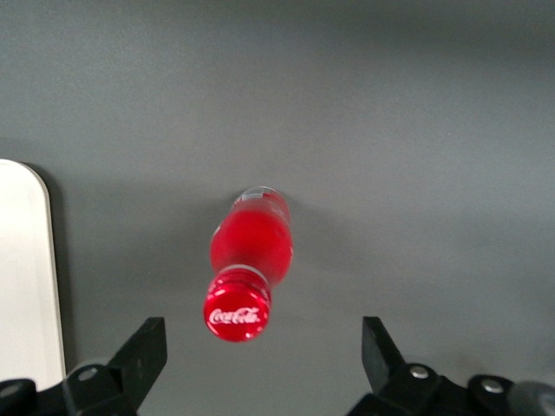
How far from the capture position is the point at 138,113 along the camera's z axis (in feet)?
0.928

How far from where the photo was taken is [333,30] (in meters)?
0.274

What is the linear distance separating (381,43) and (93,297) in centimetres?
34.6

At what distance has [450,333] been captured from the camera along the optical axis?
33.3cm

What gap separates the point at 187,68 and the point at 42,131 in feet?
0.449

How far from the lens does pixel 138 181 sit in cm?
29.4

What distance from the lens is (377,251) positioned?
1.030ft

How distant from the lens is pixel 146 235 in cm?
30.3

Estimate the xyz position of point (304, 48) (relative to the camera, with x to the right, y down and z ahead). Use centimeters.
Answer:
(1.9, -13.3, 27.6)

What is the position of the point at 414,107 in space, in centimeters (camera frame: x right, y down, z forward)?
(11.6, -8.9, 29.0)

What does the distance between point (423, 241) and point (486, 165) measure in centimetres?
8.8

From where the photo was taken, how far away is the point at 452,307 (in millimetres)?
328

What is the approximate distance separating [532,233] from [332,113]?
223 millimetres

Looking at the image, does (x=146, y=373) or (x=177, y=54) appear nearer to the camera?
(x=146, y=373)

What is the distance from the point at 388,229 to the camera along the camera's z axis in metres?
0.310

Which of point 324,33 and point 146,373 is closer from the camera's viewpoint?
point 146,373

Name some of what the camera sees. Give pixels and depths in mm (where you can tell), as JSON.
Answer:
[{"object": "bottle", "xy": [249, 263]}, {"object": "tray", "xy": [27, 287], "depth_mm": 307}]
